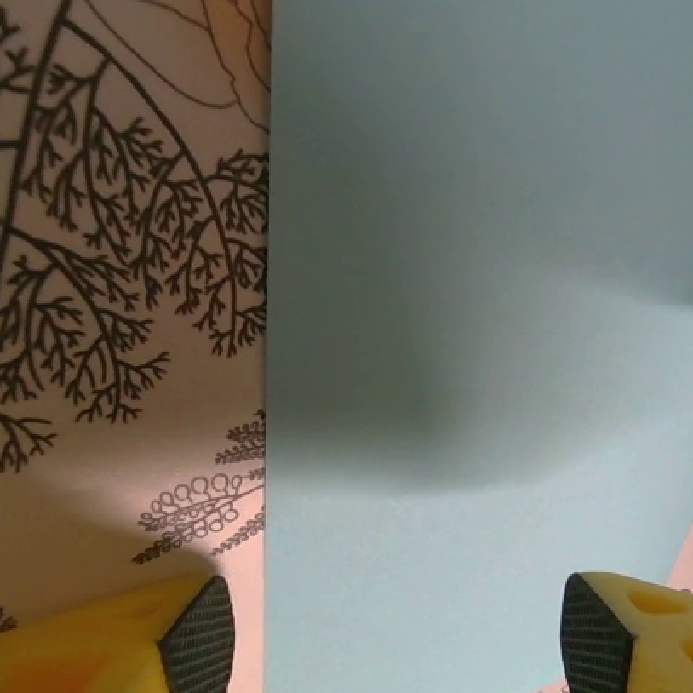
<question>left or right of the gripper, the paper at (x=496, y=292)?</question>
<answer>right</answer>
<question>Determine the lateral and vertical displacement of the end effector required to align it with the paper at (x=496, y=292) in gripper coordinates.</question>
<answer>Right by 15 mm; up by 38 mm</answer>
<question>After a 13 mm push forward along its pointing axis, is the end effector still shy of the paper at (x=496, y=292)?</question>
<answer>Yes</answer>
